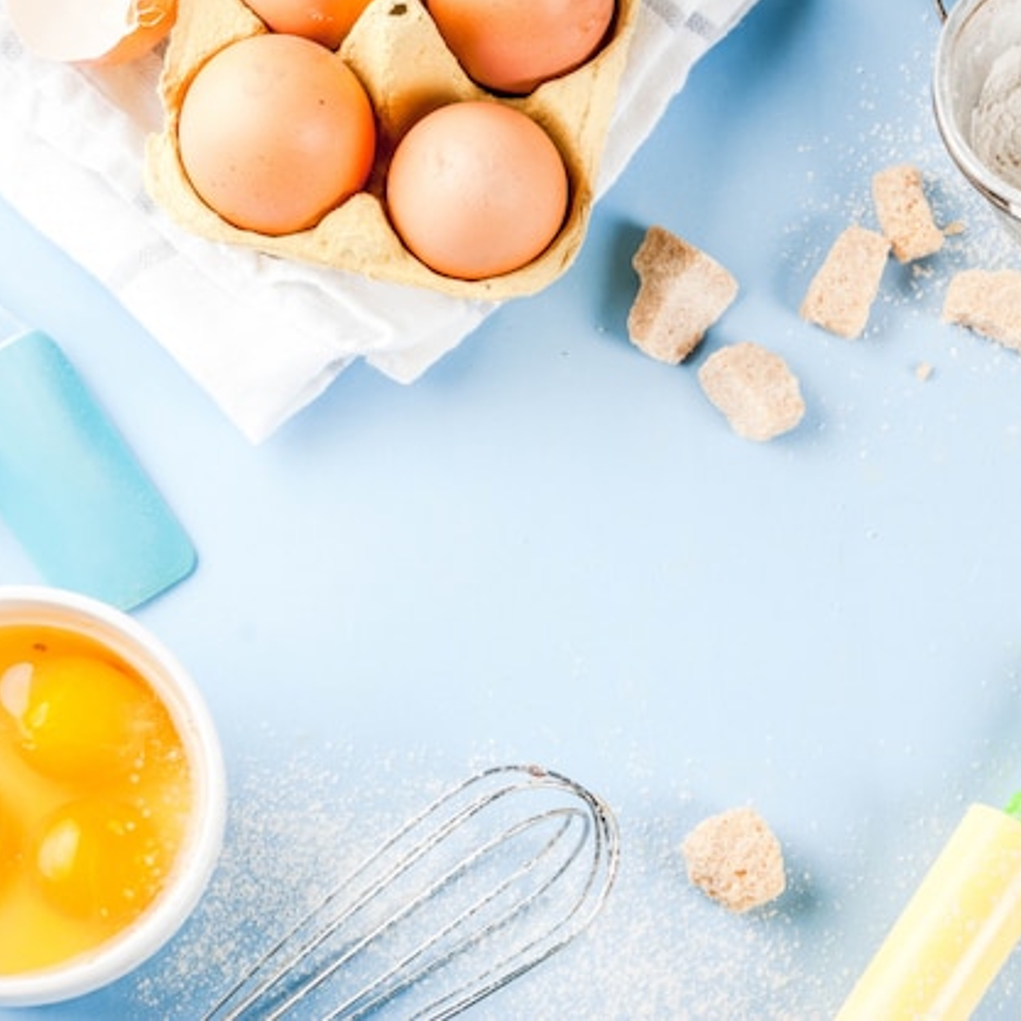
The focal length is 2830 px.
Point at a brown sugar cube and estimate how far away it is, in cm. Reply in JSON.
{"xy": [676, 297], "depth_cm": 69.1}
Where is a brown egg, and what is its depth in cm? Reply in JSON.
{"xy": [275, 133], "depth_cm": 62.3}
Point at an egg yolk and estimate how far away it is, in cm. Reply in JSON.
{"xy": [77, 716], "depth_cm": 63.9}
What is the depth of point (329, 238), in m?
0.639
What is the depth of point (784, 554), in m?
0.698
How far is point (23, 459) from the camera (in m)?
0.678
